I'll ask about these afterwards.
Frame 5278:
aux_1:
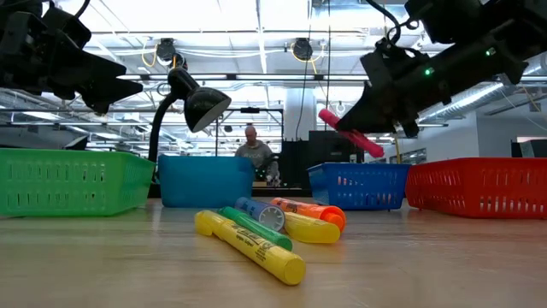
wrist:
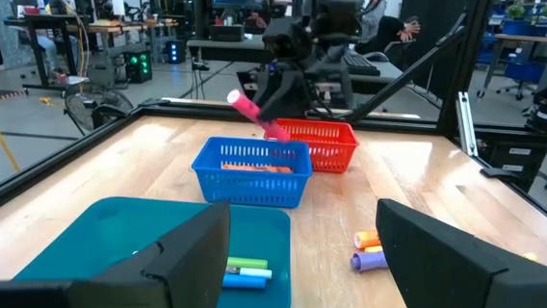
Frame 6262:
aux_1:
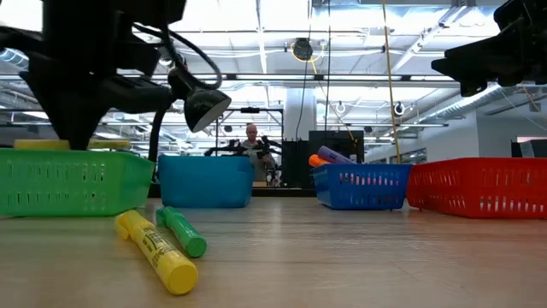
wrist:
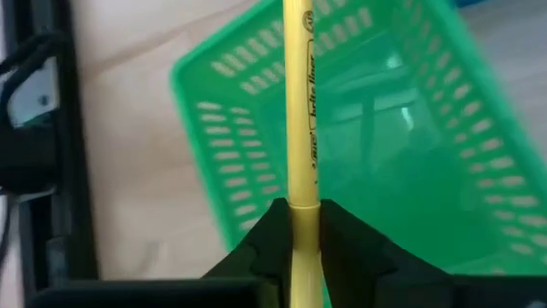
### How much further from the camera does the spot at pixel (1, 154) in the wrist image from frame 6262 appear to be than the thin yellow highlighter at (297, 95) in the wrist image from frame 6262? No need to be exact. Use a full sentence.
The front-to-back separation from the thin yellow highlighter at (297, 95) in the wrist image from frame 6262 back to the spot at pixel (1, 154) in the wrist image from frame 6262 is 11 cm.

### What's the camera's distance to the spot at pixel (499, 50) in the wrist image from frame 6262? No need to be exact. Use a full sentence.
The estimated depth of the spot at pixel (499, 50) in the wrist image from frame 6262 from the camera is 15 cm.

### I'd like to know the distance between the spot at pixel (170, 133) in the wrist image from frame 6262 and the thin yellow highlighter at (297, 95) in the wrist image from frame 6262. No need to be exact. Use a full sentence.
The spot at pixel (170, 133) in the wrist image from frame 6262 and the thin yellow highlighter at (297, 95) in the wrist image from frame 6262 are 16 cm apart.

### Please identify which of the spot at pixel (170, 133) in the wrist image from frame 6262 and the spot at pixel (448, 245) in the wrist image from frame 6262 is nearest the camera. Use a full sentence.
Of the spot at pixel (170, 133) in the wrist image from frame 6262 and the spot at pixel (448, 245) in the wrist image from frame 6262, the one in front from the camera's view is the spot at pixel (448, 245) in the wrist image from frame 6262.

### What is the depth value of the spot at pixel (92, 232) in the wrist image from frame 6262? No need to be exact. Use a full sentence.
The estimated depth of the spot at pixel (92, 232) in the wrist image from frame 6262 from the camera is 27 cm.

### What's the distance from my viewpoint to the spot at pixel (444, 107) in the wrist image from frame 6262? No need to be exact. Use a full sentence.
The z-distance from the camera to the spot at pixel (444, 107) in the wrist image from frame 6262 is 15 cm.

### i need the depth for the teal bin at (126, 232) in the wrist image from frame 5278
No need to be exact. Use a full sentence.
The z-distance from the camera to the teal bin at (126, 232) in the wrist image from frame 5278 is 30 cm.

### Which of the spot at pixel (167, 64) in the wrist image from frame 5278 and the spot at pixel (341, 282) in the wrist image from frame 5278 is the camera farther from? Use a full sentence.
Comparing how far the spot at pixel (167, 64) in the wrist image from frame 5278 and the spot at pixel (341, 282) in the wrist image from frame 5278 are from the camera, the farther is the spot at pixel (167, 64) in the wrist image from frame 5278.

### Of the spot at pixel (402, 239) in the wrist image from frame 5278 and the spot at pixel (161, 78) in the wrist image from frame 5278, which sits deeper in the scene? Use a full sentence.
Given the spot at pixel (402, 239) in the wrist image from frame 5278 and the spot at pixel (161, 78) in the wrist image from frame 5278, the farther one from the lens is the spot at pixel (161, 78) in the wrist image from frame 5278.

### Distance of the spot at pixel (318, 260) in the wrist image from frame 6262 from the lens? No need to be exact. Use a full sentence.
The spot at pixel (318, 260) in the wrist image from frame 6262 lies at roughly 10 cm from the camera.

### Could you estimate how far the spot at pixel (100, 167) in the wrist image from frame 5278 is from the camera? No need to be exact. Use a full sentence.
The camera sees the spot at pixel (100, 167) in the wrist image from frame 5278 at a depth of 49 cm.

